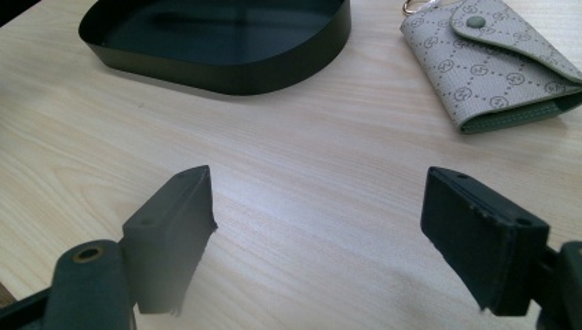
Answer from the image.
The tray at pixel (220, 47) appears at a camera distance of 28 centimeters.
The Euclidean distance from the surface at (249, 114) to the tray at pixel (220, 47) measures 10 centimeters.
Of the surface at (324, 186) and the surface at (198, 129), the one nearer the lens is the surface at (324, 186).
The camera sees the surface at (221, 39) at a depth of 28 centimeters.
Looking through the camera, the surface at (327, 30) is about 21 centimeters away.
From the camera's viewpoint, the farther of the surface at (537, 281) and the surface at (249, 114) is the surface at (249, 114).
Taking depth into account, the surface at (198, 129) and the surface at (327, 30) are 12 centimeters apart.
